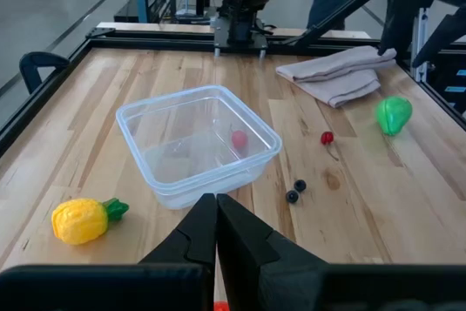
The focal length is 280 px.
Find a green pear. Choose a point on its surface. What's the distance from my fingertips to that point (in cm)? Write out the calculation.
Where the fingertips would meet: pixel (220, 208), depth ≈ 11.0 cm
Green pear: pixel (395, 110), depth ≈ 43.3 cm
Forward = object depth − fingertip depth = 43.3 − 11.0 = 32.3 cm
Right of the fingertips ≈ 30.1 cm
Down from the fingertips ≈ -9.6 cm
Total distance = √(forward² + right² + down²) = √(32.3² + 30.1² + (-9.6)²) = 45.2 cm
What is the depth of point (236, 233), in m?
0.074
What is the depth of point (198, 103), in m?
0.437
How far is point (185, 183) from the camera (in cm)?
30.0
